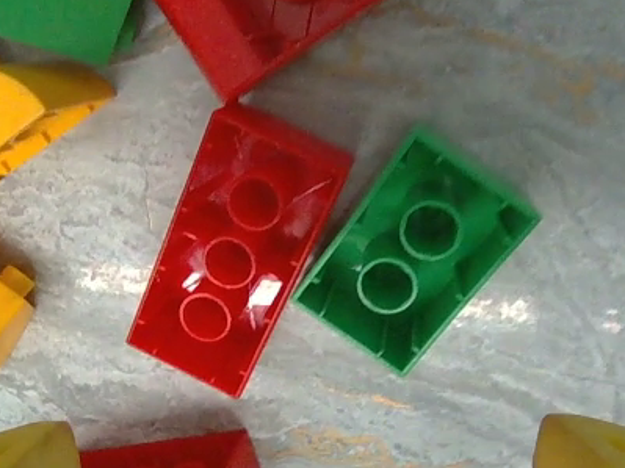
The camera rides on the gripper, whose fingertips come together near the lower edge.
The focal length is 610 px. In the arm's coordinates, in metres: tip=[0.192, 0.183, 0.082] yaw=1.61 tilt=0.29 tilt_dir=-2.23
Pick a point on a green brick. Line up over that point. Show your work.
Green brick: at (433, 229)
Where the gripper would land: (353, 318)
Offset right in the picture ≈ 0.017 m
Offset up in the picture ≈ 0.020 m
Picture right, in the arm's axes = (cos(yaw), sin(yaw)) = (cos(1.61), sin(1.61)) = (-0.039, 0.999)
Picture up, in the arm's axes = (-sin(yaw), cos(yaw)) = (-0.999, -0.039)
Move = offset right * picture right + offset up * picture up = 0.017 * (-0.039, 0.999) + 0.020 * (-0.999, -0.039) = (-0.021, 0.016) m
Target = tip + move = (0.192, 0.183) + (-0.021, 0.016) = (0.171, 0.199) m
Distance to move = sqrt((-0.021)^2 + 0.016^2) = 0.026 m
Lined up to begin with (within 0.02 m)? 0.026 >= 0.02, so no
